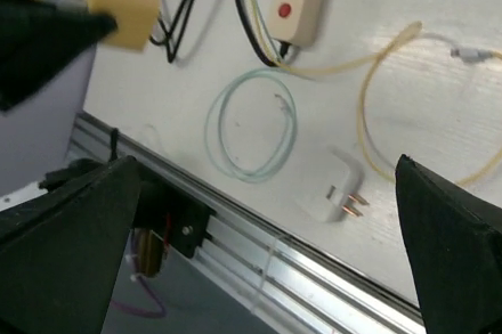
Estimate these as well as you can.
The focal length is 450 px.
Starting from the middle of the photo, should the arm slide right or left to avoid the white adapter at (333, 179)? left
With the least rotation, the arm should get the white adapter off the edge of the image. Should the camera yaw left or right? left
